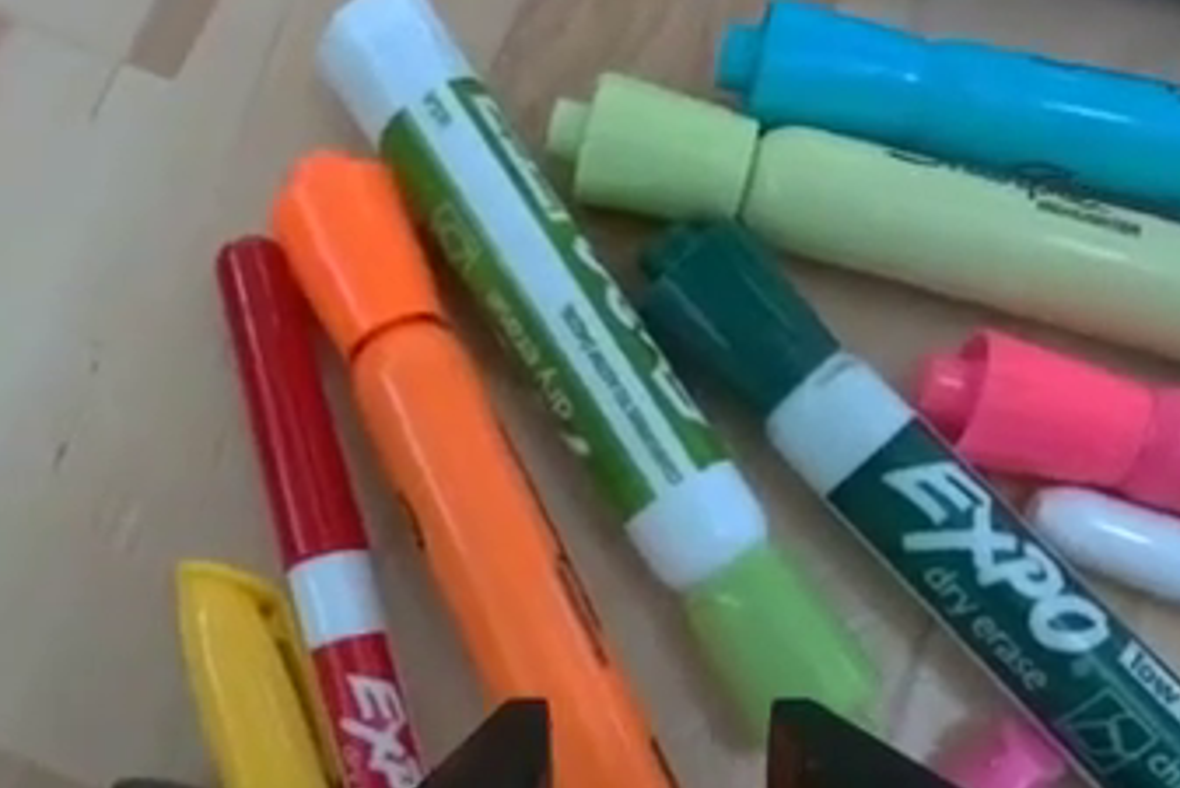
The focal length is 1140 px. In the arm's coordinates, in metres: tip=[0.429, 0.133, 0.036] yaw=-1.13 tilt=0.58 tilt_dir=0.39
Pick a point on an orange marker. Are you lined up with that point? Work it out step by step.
Orange marker: pixel (495, 572)
Where the gripper would land: (624, 750)
Error right in the image ≈ -0.016 m
Error up in the image ≈ 0.022 m
Image right, in the arm's axes = (cos(yaw), sin(yaw)) = (cos(-1.13), sin(-1.13)) = (0.427, -0.904)
Image up, in the arm's axes = (-sin(yaw), cos(yaw)) = (0.904, 0.427)
Move = error right · image right + error up · image up = -0.016 · (0.427, -0.904) + 0.022 · (0.904, 0.427) = (0.013, 0.024) m
Target = tip + move = (0.429, 0.133) + (0.013, 0.024) = (0.442, 0.157) m
Distance to move = √(0.013² + 0.024²) = 0.027 m
Lined up (within 0.02 m)? 0.027 ≥ 0.02, so no
